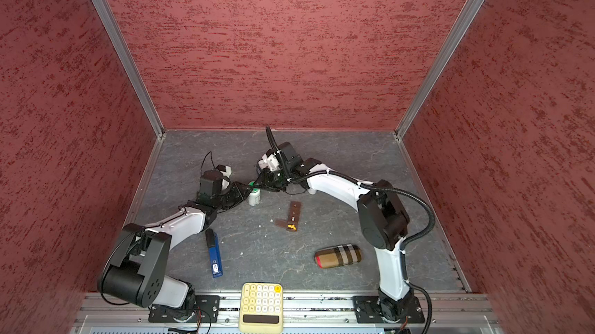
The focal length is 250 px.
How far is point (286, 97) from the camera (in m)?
1.108
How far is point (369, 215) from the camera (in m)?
0.526
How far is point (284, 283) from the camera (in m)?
0.811
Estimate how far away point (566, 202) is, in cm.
57.1
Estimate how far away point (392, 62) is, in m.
0.984
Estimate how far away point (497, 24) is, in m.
0.744
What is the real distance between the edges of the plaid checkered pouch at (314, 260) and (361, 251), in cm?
16.3
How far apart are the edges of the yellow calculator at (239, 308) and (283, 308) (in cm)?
12.9
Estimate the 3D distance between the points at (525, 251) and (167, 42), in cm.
127.2
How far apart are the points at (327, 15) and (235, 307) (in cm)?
98.5
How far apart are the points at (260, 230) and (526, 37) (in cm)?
95.5
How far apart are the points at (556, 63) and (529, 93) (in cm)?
8.2
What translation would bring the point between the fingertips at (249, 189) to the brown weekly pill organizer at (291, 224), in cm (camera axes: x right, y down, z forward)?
15.3, 13.1, 1.4
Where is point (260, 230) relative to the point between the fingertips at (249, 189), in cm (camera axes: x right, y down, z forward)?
3.9, 15.3, 1.1
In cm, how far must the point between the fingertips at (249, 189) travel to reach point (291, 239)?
23.6
